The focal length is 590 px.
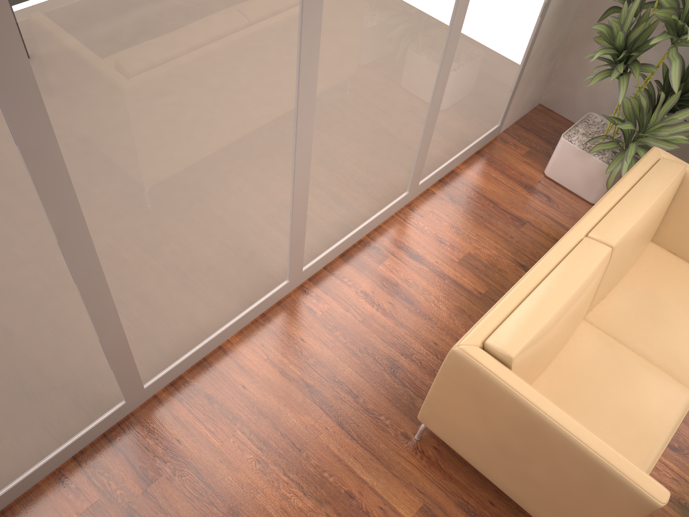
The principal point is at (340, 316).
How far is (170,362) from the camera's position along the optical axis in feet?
9.02

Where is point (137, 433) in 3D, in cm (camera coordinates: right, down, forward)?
(-93, 53, 271)

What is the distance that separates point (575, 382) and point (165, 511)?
1.86m

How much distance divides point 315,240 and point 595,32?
8.32 feet

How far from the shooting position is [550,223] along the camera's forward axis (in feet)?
12.4

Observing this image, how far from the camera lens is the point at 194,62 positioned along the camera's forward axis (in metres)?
1.77

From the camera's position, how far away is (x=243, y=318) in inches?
119

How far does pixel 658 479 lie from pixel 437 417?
1.19 m

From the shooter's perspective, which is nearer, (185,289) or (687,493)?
(185,289)

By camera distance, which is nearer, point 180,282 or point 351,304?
point 180,282

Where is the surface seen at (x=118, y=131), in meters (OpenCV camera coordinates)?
(-0.64, -0.53, 1.72)

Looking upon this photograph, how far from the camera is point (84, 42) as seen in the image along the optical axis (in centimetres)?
147

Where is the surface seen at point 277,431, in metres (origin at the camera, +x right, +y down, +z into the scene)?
(-0.29, 0.54, 2.79)

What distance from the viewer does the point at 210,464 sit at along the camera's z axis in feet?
8.74

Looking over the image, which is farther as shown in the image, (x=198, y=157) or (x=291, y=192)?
(x=291, y=192)

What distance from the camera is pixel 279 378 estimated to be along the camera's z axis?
295 centimetres

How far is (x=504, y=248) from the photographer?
142 inches

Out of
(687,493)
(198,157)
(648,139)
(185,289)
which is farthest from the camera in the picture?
(648,139)

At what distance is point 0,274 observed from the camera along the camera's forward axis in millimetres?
1714

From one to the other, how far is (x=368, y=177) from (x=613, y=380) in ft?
5.06

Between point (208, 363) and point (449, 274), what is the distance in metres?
1.46

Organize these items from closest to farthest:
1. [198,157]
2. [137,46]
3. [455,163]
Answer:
[137,46] < [198,157] < [455,163]

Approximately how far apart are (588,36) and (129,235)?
3516 mm
